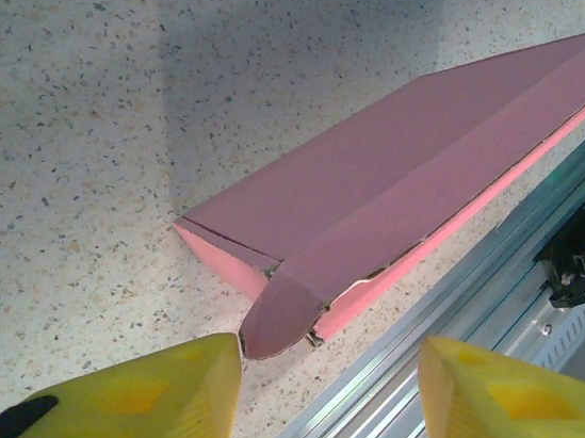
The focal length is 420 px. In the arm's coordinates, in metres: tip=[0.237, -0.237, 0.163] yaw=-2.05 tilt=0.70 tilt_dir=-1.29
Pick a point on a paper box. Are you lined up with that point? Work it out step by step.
Paper box: at (321, 229)
Going straight down, the gripper lands at: (184, 264)
Gap right in the picture ≈ 0.013 m
Gap up in the picture ≈ 0.026 m
Picture right, in the arm's axes = (cos(yaw), sin(yaw)) = (cos(-2.05), sin(-2.05)) = (-0.461, -0.887)
Picture up, in the arm's axes = (-sin(yaw), cos(yaw)) = (0.887, -0.461)
Move = gap right · picture right + gap up · picture up = 0.013 · (-0.461, -0.887) + 0.026 · (0.887, -0.461) = (0.017, -0.024) m
Goal = tip + move = (0.237, -0.237) + (0.017, -0.024) = (0.254, -0.261) m
Length of the move = √(0.017² + (-0.024)²) = 0.029 m
Lined up (within 0.02 m)? 0.029 ≥ 0.02, so no
